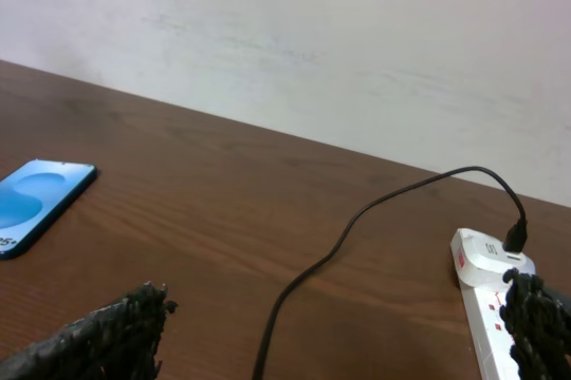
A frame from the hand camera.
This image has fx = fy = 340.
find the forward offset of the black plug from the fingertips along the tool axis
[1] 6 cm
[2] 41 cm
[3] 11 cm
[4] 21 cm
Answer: 4
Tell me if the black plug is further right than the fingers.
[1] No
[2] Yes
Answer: 2
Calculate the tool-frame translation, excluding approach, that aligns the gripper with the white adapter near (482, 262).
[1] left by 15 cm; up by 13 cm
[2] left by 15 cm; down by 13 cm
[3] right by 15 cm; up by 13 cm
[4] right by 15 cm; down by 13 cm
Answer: 4
